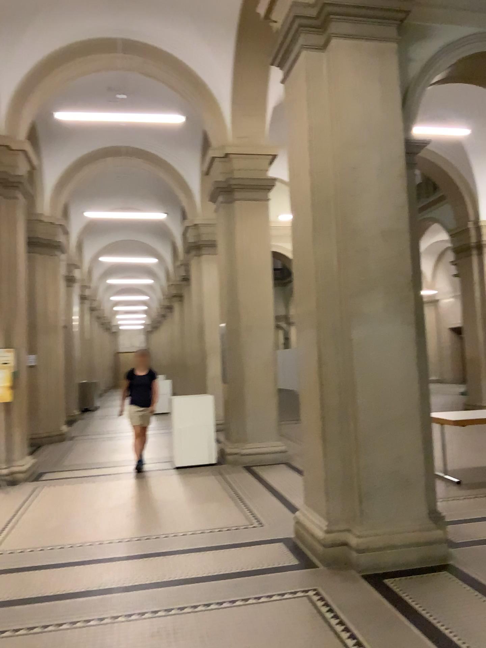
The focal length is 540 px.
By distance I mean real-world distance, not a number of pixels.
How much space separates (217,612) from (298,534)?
1261 millimetres

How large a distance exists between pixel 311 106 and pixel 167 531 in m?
3.77

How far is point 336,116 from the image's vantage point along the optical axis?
4176mm

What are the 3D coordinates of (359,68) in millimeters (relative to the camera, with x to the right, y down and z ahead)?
(890, -1956, 4168)

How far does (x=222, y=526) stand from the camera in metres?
4.76

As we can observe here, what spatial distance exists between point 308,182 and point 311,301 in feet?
3.21

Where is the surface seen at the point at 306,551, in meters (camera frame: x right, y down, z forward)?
(0.47, 1.73, 4.07)

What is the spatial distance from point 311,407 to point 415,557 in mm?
1267

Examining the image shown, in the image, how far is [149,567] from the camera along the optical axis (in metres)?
3.97

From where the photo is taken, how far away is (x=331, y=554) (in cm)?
390

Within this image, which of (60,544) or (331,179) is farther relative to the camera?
(60,544)

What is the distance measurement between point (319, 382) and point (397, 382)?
581mm

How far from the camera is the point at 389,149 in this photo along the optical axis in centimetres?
422

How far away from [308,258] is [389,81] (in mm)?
1522

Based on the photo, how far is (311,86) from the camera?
428 centimetres

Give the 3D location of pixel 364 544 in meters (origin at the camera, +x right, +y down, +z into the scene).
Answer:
(0.85, 1.56, 3.80)

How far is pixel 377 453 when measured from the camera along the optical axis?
3.94m

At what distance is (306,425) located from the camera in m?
4.34

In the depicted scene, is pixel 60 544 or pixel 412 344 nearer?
pixel 412 344

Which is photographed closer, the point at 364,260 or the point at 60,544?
the point at 364,260

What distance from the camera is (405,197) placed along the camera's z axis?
4230 mm
